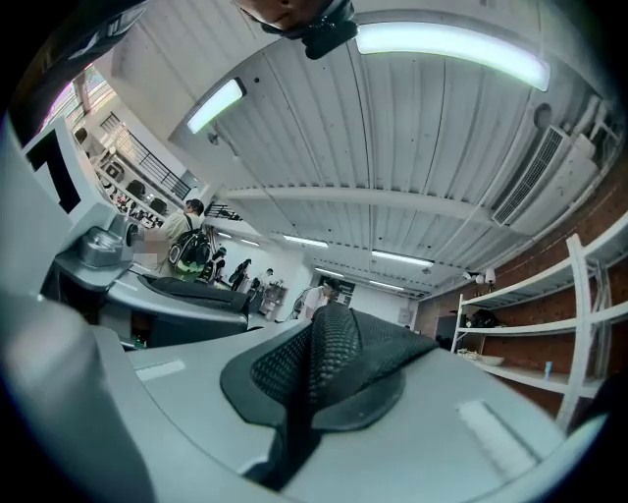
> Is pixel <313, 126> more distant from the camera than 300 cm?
nope
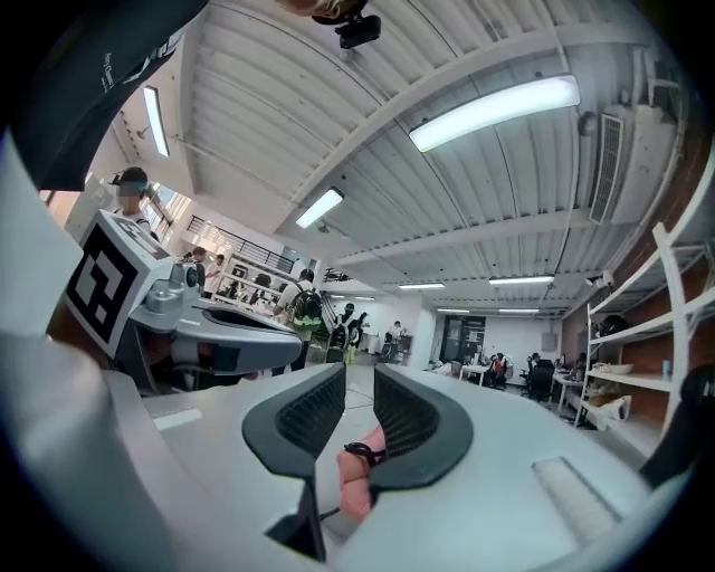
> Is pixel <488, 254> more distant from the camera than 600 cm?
nope
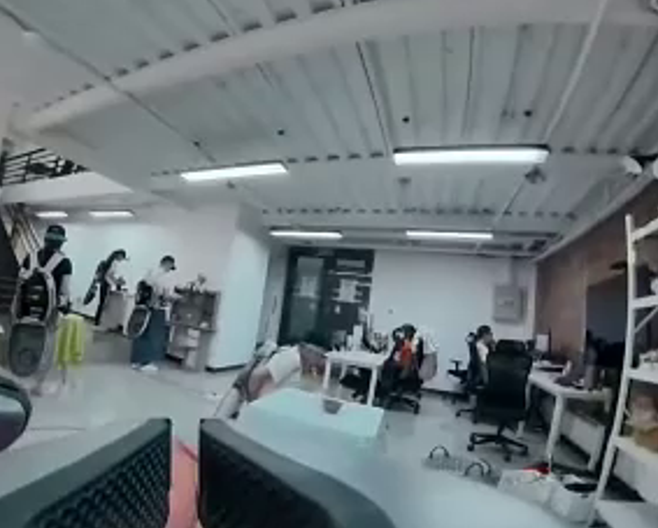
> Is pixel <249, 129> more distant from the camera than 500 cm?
nope
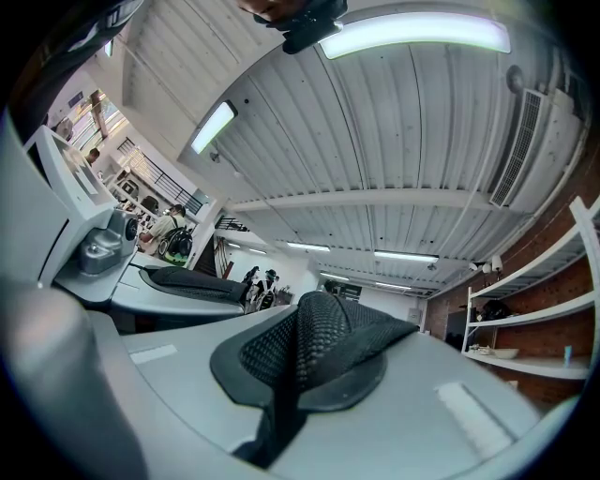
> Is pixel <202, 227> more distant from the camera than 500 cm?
nope
